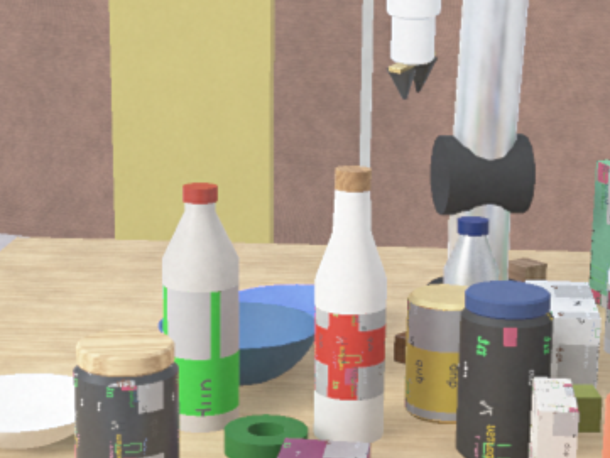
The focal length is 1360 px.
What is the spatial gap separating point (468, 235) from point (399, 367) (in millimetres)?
165

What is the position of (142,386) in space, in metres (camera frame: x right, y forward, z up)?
(-0.110, 0.921, -0.107)

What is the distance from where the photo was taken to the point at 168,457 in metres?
0.946

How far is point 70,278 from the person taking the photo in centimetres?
167.0

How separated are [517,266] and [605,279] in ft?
0.352

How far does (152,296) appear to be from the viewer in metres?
1.591

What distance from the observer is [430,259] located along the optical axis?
5.841 feet

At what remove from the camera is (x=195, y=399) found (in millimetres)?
1160

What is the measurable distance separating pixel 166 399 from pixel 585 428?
0.417 meters

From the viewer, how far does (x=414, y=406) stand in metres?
1.200

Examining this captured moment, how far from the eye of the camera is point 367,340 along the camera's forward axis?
1.124 meters

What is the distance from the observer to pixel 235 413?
118.4 cm

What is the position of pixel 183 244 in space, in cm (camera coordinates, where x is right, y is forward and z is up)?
(-10.2, 114.3, -1.3)
